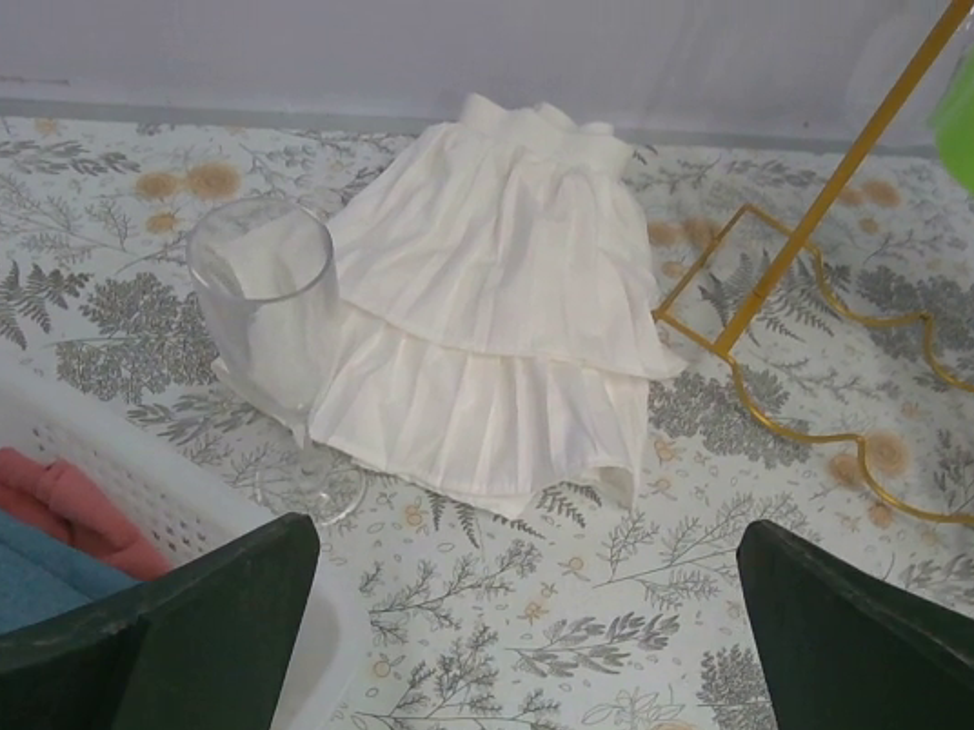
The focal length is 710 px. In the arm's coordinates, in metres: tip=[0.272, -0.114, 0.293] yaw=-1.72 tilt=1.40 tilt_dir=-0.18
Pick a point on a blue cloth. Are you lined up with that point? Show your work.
Blue cloth: pixel (17, 576)
Spot straight below the gripper: (432, 728)
Gap right in the image ≈ -0.180 m
Gap up in the image ≈ 0.038 m
Image right, in the arm's axes = (cos(yaw), sin(yaw)) = (cos(-1.72), sin(-1.72)) = (-0.149, -0.989)
Image up, in the arm's axes = (-sin(yaw), cos(yaw)) = (0.989, -0.149)
Move = gap right · image right + gap up · image up = -0.180 · (-0.149, -0.989) + 0.038 · (0.989, -0.149) = (0.064, 0.172) m
New position = tip + move = (0.272, -0.114) + (0.064, 0.172) = (0.336, 0.058) m
Distance to move = √(0.064² + 0.172²) = 0.184 m
Lined up (within 0.02 m)? 0.184 ≥ 0.02, so no
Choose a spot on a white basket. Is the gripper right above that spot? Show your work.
White basket: pixel (6, 407)
Spot straight below the gripper: (432, 728)
Gap right in the image ≈ -0.222 m
Gap up in the image ≈ 0.127 m
Image right, in the arm's axes = (cos(yaw), sin(yaw)) = (cos(-1.72), sin(-1.72)) = (-0.149, -0.989)
Image up, in the arm's axes = (-sin(yaw), cos(yaw)) = (0.989, -0.149)
Move = gap right · image right + gap up · image up = -0.222 · (-0.149, -0.989) + 0.127 · (0.989, -0.149) = (0.159, 0.201) m
New position = tip + move = (0.272, -0.114) + (0.159, 0.201) = (0.431, 0.087) m
Distance to move = √(0.159² + 0.201²) = 0.256 m
Lined up (within 0.02 m)? 0.256 ≥ 0.02, so no
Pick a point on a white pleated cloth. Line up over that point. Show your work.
White pleated cloth: pixel (498, 345)
Spot straight below the gripper: (432, 728)
Gap right in the image ≈ 0.023 m
Gap up in the image ≈ 0.229 m
Image right, in the arm's axes = (cos(yaw), sin(yaw)) = (cos(-1.72), sin(-1.72)) = (-0.149, -0.989)
Image up, in the arm's axes = (-sin(yaw), cos(yaw)) = (0.989, -0.149)
Move = gap right · image right + gap up · image up = 0.023 · (-0.149, -0.989) + 0.229 · (0.989, -0.149) = (0.223, -0.057) m
New position = tip + move = (0.272, -0.114) + (0.223, -0.057) = (0.495, -0.171) m
Distance to move = √(0.223² + (-0.057)²) = 0.230 m
Lined up to begin with (within 0.02 m)? 0.230 ≥ 0.02, so no
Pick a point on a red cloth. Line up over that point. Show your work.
Red cloth: pixel (53, 498)
Spot straight below the gripper: (432, 728)
Gap right in the image ≈ -0.192 m
Gap up in the image ≈ 0.086 m
Image right, in the arm's axes = (cos(yaw), sin(yaw)) = (cos(-1.72), sin(-1.72)) = (-0.149, -0.989)
Image up, in the arm's axes = (-sin(yaw), cos(yaw)) = (0.989, -0.149)
Move = gap right · image right + gap up · image up = -0.192 · (-0.149, -0.989) + 0.086 · (0.989, -0.149) = (0.114, 0.177) m
New position = tip + move = (0.272, -0.114) + (0.114, 0.177) = (0.386, 0.063) m
Distance to move = √(0.114² + 0.177²) = 0.211 m
Lined up to begin with (within 0.02 m)? 0.211 ≥ 0.02, so no
